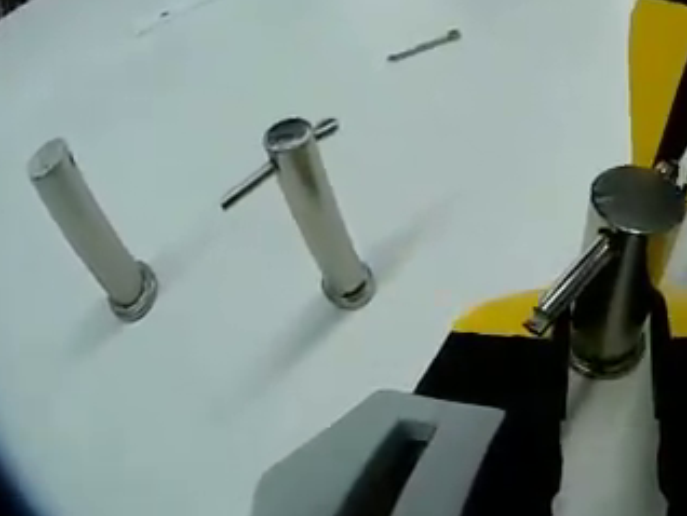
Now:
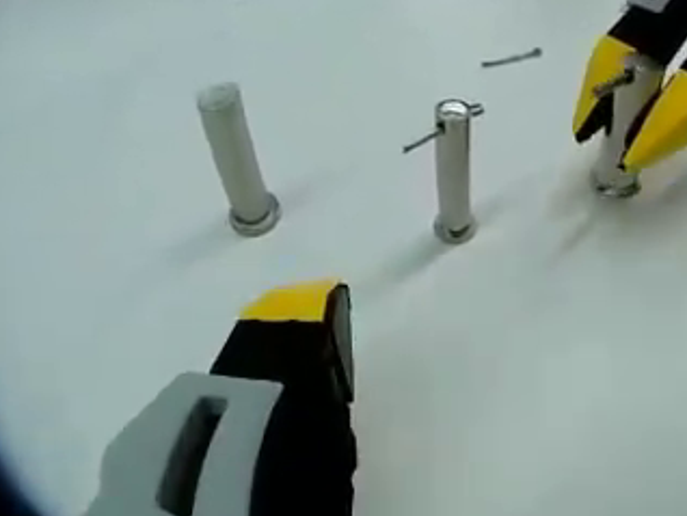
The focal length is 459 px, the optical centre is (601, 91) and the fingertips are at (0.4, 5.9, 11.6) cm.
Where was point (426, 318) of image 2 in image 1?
[322, 419]
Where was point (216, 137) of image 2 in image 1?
[57, 208]
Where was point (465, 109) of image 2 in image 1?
[306, 131]
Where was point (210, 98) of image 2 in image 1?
[39, 162]
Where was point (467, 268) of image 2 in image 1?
[367, 340]
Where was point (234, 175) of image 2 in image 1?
[92, 249]
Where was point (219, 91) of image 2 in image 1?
[46, 153]
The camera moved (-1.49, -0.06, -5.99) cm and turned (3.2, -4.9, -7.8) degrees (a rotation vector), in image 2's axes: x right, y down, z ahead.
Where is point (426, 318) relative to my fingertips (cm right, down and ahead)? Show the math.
Same point in image 1: (322, 419)
Lens distortion: too large to triangulate
Estimated depth ≈ 14.4 cm
Right of the camera ≈ -6.4 cm
Down from the camera ≈ 8.3 cm
Offset = (right, down, depth) − fingertips = (-6.4, 8.3, 14.4) − (0.4, 5.9, 11.6) = (-6.8, 2.4, 2.8) cm
Would closing now pinch that exact spot? no
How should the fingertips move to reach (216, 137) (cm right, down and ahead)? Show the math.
Same point in image 1: (57, 208)
Lens distortion: too large to triangulate
Estimated depth ≈ 12.6 cm
Right of the camera ≈ -14.4 cm
Down from the camera ≈ 1.7 cm
Offset = (right, down, depth) − fingertips = (-14.4, 1.7, 12.6) − (0.4, 5.9, 11.6) = (-14.8, -4.2, 1.0) cm
Would closing now pinch that exact spot? no
